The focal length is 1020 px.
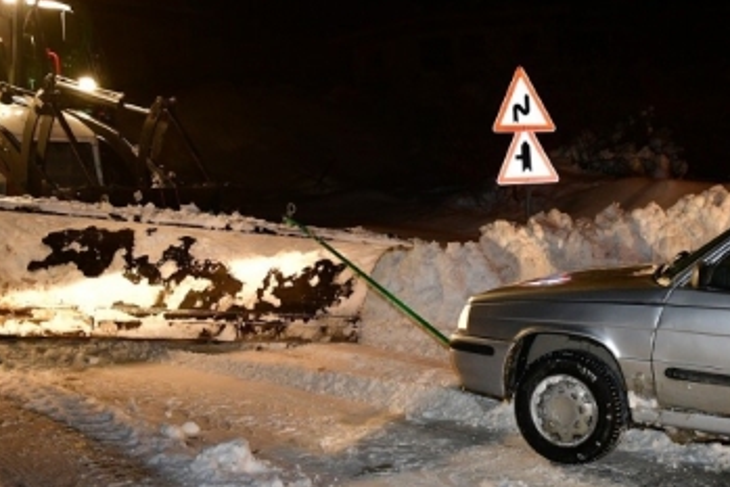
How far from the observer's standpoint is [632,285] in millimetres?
5593

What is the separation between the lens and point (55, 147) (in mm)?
9714

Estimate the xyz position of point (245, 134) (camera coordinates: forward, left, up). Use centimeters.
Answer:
(2942, 328, 307)

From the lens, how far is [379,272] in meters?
9.55

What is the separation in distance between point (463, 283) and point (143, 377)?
2981 mm

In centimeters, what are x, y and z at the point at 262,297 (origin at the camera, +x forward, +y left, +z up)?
(870, 83, -45)

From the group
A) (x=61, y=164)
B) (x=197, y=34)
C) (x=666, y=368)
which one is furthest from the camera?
(x=197, y=34)

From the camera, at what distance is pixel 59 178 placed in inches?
380

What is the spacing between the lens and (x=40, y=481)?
18.2ft

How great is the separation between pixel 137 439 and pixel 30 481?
0.73m

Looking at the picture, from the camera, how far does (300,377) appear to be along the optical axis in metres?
7.67

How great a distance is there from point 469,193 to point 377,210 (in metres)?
1.72

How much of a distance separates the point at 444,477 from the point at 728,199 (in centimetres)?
612

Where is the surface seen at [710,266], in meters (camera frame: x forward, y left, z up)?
(5.34, -1.87, -0.13)

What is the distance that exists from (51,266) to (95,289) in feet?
1.18

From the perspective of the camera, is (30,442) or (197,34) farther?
(197,34)

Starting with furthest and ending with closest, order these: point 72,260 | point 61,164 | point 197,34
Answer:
point 197,34 > point 61,164 > point 72,260

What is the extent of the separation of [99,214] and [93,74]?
3.40 metres

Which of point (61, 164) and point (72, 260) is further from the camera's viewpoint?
point (61, 164)

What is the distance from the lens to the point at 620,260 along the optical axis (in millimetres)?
9914

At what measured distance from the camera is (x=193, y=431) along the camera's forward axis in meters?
6.21

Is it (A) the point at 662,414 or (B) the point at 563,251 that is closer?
(A) the point at 662,414

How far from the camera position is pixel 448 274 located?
9.26 meters
